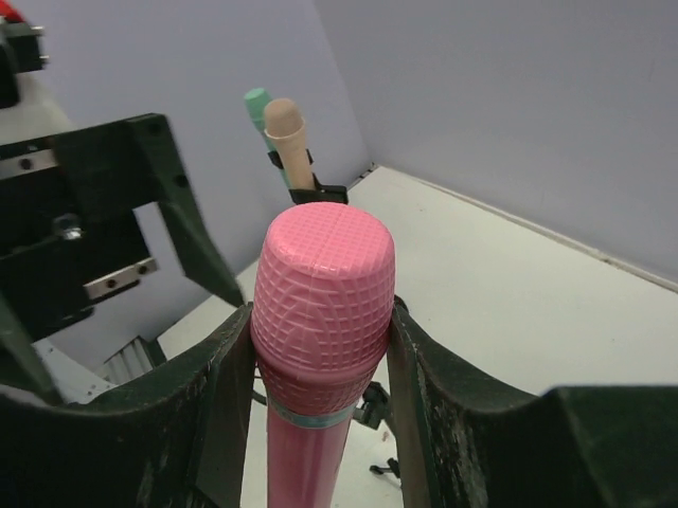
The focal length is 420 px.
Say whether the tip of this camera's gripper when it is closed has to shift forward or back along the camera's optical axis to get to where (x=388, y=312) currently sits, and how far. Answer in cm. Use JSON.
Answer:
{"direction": "back", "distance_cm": 2.7}

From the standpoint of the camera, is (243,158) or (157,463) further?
(243,158)

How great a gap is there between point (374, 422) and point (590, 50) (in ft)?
1.734

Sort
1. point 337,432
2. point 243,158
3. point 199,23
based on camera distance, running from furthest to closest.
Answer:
point 243,158 > point 199,23 > point 337,432

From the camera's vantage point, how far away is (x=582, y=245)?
74.4cm

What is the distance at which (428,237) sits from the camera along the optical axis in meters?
0.880

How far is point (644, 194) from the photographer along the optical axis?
1.958ft

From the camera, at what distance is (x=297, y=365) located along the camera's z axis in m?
0.115

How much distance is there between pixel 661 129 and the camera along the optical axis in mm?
522

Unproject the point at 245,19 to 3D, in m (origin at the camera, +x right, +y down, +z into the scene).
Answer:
(-0.191, -0.468, 0.815)

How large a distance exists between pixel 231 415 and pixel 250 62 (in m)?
0.890

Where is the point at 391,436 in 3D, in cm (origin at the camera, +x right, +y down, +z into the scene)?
(7.5, 27.3, 62.7)

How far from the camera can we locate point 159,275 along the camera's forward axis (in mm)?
928

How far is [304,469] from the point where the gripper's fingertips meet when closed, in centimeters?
6.3

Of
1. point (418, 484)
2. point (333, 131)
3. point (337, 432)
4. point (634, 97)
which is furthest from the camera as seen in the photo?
point (333, 131)

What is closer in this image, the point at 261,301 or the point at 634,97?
the point at 261,301

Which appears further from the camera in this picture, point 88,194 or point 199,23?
point 199,23

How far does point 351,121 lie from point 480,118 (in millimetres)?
411

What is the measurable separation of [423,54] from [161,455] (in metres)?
0.817

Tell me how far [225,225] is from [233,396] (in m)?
0.913

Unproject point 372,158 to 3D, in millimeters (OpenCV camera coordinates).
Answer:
(85, -273, 1158)

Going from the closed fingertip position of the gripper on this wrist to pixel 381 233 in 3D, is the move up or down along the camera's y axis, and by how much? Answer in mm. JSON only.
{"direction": "up", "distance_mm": 26}

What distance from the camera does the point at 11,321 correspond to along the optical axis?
0.177 metres

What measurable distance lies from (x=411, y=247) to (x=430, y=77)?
0.332 metres

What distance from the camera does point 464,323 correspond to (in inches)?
28.17

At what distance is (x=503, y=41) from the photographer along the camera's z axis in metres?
0.612

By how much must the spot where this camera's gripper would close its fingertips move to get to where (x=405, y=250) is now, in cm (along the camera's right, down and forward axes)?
(13.9, -3.2, 72.6)
